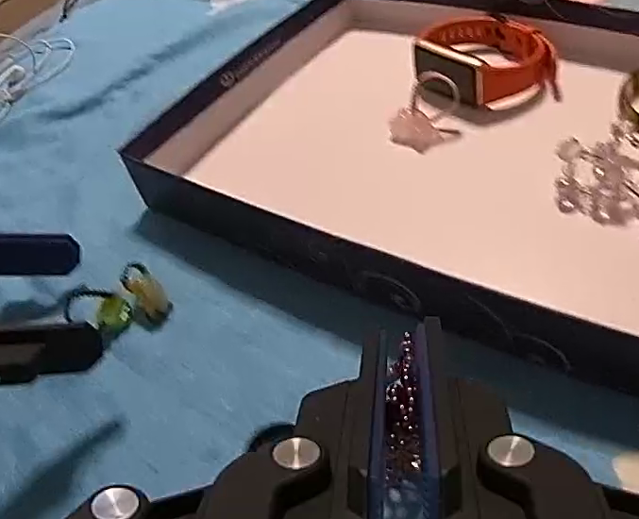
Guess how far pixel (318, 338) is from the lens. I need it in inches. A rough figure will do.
8 in
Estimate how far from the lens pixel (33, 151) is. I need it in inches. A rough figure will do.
13 in
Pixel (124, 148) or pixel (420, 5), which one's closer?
Pixel (124, 148)
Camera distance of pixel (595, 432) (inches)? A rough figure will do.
6 in
